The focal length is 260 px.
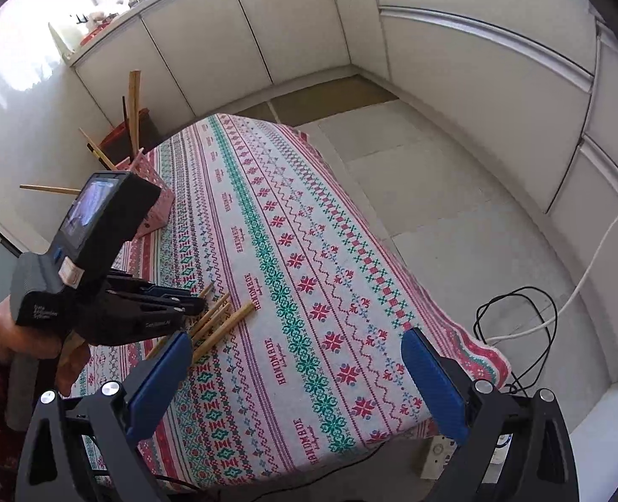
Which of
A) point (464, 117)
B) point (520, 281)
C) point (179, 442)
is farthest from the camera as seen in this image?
point (464, 117)

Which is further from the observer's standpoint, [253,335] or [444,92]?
[444,92]

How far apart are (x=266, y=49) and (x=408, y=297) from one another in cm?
120.8

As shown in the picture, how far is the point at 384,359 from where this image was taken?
0.578ft

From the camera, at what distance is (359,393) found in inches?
6.58

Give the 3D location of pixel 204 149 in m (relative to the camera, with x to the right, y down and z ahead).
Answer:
(-0.195, -0.194, 0.439)

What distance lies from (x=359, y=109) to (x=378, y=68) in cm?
21.7

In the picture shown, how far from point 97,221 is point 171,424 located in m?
0.190

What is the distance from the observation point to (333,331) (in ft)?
0.652

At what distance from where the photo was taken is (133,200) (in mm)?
128

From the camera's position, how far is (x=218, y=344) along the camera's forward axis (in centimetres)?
21.6

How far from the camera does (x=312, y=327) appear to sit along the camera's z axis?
20.5cm

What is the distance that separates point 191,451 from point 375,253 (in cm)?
24.4

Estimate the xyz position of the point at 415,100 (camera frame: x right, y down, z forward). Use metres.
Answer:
(0.385, -0.541, 0.767)

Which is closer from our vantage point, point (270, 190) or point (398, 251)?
point (270, 190)

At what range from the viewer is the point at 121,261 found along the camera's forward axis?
32.4 cm

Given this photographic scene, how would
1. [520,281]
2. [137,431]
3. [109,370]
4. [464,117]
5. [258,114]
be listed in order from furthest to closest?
[258,114] → [464,117] → [520,281] → [109,370] → [137,431]

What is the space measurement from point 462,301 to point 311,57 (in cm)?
118.5

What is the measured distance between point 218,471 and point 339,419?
0.370ft

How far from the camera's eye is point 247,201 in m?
0.313

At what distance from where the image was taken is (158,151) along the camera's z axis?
0.489 meters

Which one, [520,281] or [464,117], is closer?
[520,281]

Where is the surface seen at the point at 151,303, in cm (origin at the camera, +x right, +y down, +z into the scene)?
(-12.1, 3.9, 17.1)
